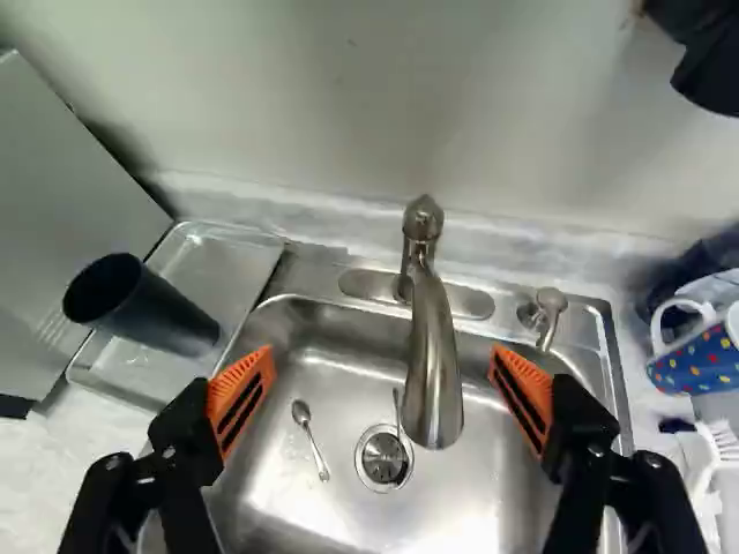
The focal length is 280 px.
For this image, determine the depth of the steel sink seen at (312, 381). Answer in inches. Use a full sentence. The steel sink seen at (312, 381) lies at roughly 23.8in from the camera.
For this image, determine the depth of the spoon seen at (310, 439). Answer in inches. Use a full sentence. The spoon seen at (310, 439) lies at roughly 21.9in from the camera.
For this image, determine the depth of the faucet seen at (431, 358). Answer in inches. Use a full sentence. The faucet seen at (431, 358) lies at roughly 8.5in from the camera.
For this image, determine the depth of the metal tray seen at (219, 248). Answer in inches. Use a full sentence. The metal tray seen at (219, 248) lies at roughly 21.3in from the camera.
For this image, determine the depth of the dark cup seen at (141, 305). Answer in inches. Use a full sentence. The dark cup seen at (141, 305) lies at roughly 12.0in from the camera.
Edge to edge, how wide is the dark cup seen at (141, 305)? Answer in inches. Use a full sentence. The dark cup seen at (141, 305) is approximately 3.4in in width.
